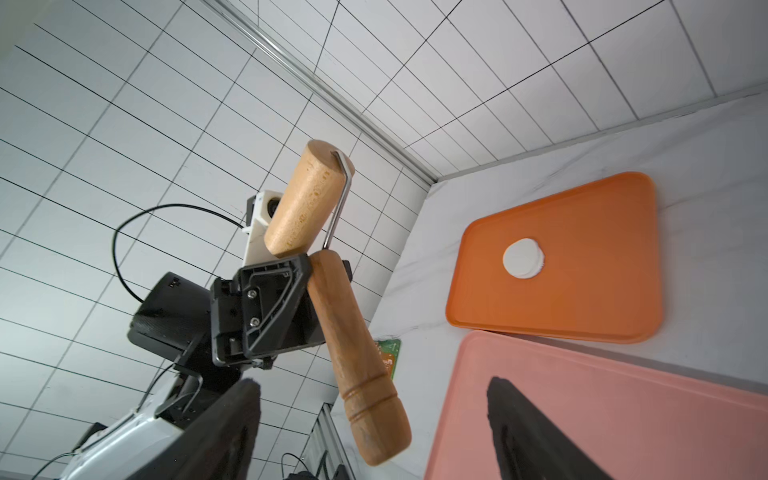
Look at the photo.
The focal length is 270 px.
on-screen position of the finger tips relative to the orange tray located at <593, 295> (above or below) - below
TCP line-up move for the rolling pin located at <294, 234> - left 6 centimetres; up 1 centimetre
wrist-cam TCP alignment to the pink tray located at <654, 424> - right 27 centimetres; down 17 centimetres
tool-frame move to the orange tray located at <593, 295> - right 28 centimetres; down 13 centimetres; forward 22 centimetres
